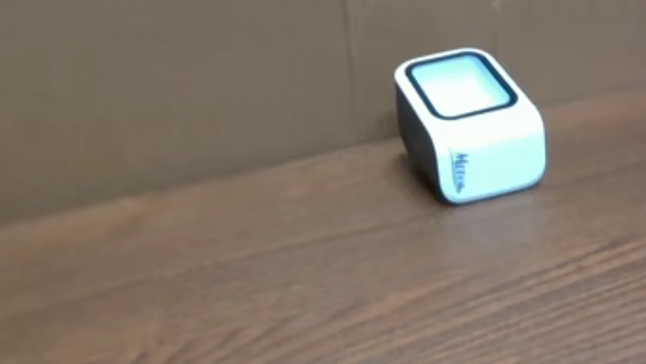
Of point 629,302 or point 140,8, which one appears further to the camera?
point 140,8

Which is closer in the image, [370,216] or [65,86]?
[370,216]

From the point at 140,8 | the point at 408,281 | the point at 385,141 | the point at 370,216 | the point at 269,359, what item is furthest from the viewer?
the point at 385,141

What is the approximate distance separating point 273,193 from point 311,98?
0.111 meters

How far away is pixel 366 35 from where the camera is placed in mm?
610

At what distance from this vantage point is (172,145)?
614 mm

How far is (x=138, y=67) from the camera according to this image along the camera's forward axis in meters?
0.580

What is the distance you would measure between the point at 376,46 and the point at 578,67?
0.709 feet

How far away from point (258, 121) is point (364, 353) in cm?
32.0

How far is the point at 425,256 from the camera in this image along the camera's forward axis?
0.442m

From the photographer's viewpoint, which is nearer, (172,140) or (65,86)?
(65,86)

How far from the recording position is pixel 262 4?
1.911 ft

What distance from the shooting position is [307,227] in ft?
1.652

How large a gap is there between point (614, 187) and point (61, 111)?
0.487 m

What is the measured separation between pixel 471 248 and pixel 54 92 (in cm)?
40.2

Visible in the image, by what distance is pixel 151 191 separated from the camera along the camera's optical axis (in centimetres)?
61.8

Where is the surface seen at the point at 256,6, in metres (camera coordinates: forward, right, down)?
(0.581, -0.062, -0.160)

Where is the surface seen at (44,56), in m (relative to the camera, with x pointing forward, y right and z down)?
(0.561, -0.255, -0.115)

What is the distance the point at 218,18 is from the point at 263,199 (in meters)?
0.172

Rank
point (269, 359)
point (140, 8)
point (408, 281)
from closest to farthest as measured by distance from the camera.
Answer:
point (269, 359), point (408, 281), point (140, 8)

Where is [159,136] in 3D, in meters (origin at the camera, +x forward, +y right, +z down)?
(0.607, -0.162, -0.045)

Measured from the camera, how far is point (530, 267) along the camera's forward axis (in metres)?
0.414

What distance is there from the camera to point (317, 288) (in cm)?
42.5
